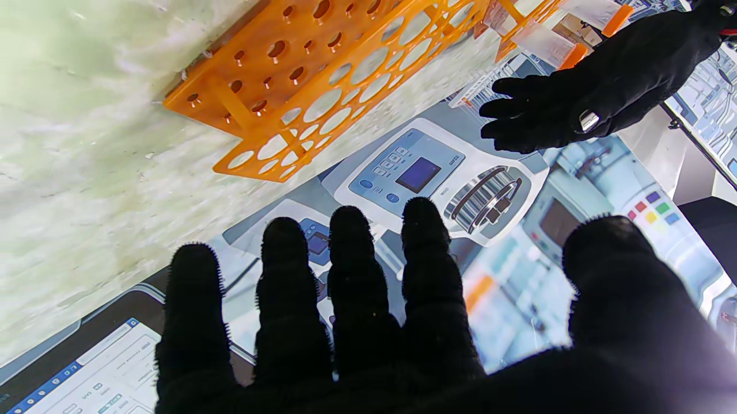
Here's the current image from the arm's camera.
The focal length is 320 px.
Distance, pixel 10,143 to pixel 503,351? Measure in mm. 800 mm
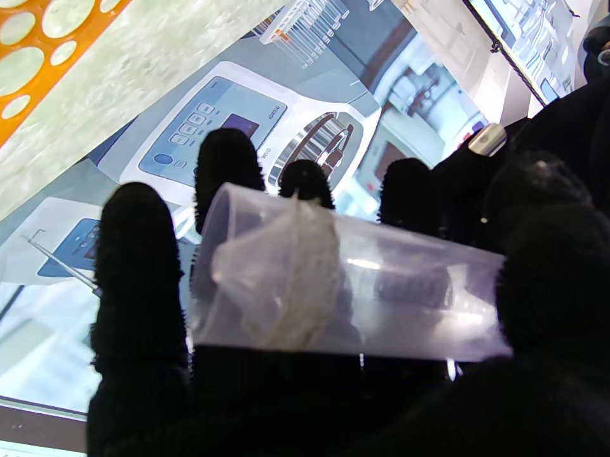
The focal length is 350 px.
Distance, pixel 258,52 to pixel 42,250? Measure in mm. 656 mm
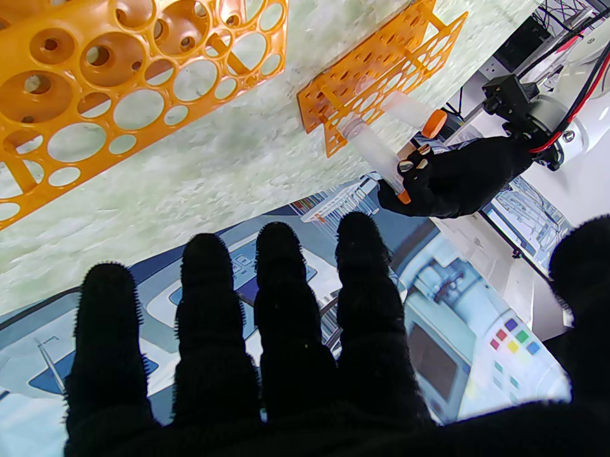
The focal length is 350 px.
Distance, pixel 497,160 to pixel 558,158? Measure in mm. 62 mm
